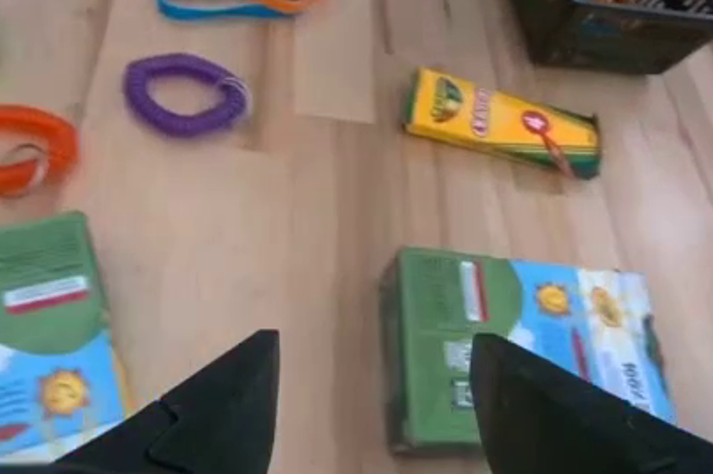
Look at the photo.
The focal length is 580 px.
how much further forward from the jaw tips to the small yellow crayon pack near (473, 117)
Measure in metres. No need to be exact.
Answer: roughly 0.19 m
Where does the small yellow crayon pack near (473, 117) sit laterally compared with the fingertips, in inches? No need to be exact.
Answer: right: 2 in
